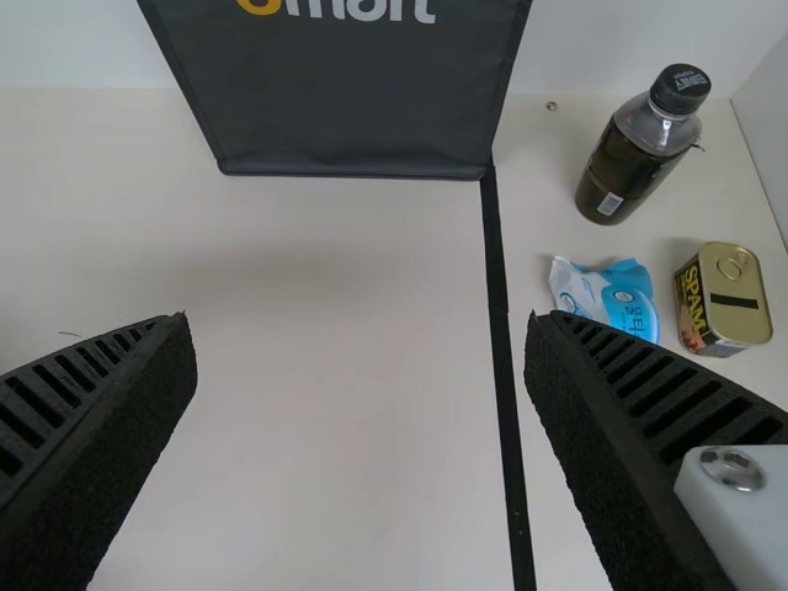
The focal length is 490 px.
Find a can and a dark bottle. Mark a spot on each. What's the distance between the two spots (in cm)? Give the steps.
Can: pixel (718, 288), depth ≈ 43.3 cm
Dark bottle: pixel (649, 134), depth ≈ 40.3 cm
Difference across the image ≈ 15.1 cm
Depth difference = 43.3 - 40.3 = 3.0 cm
Distance = sqrt(difference across the image^2 + depth difference^2) = sqrt(15.1^2 + 3.0^2) = 15.4 cm
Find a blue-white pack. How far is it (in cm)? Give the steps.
Location: (613, 294)
Edges: (551, 268), (652, 304)
Span in pixels = sqrt((652 - 551)^2 + (304 - 268)^2) = 107 px
True span ≈ 9.4 cm
Depth = focal length * true span / span in pixels = 490 * 9.4 / 107 = 43.0 cm
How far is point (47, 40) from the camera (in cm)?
53.0
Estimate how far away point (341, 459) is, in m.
0.411
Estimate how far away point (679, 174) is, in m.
0.545
